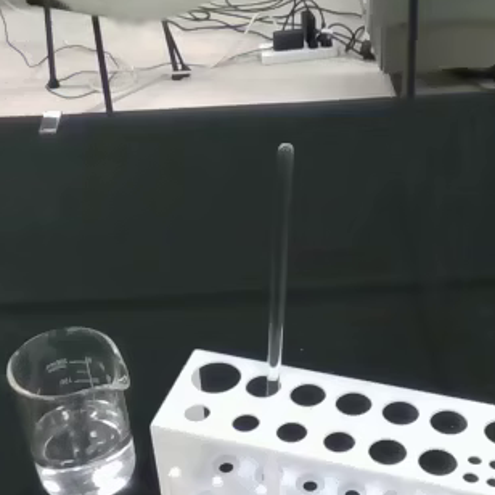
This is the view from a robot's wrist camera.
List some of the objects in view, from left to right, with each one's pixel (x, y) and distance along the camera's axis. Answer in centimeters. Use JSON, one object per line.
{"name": "white power strip", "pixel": [269, 57], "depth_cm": 291.9}
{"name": "glass stirring rod", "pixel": [285, 155], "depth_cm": 50.8}

